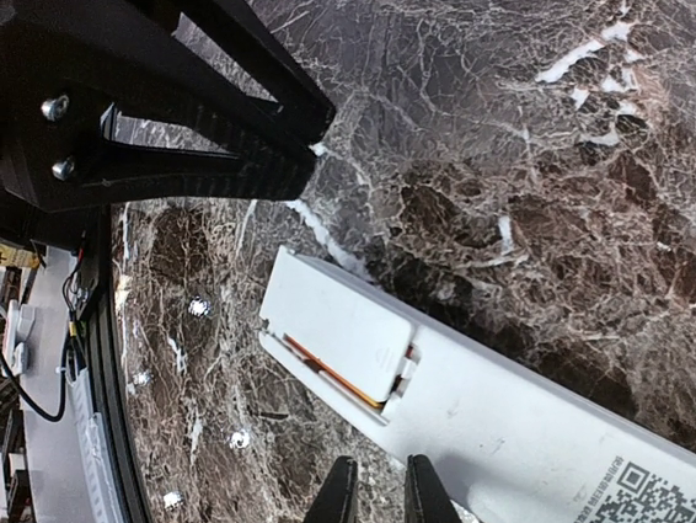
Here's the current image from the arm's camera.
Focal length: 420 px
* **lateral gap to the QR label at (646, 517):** 53 millimeters to the right
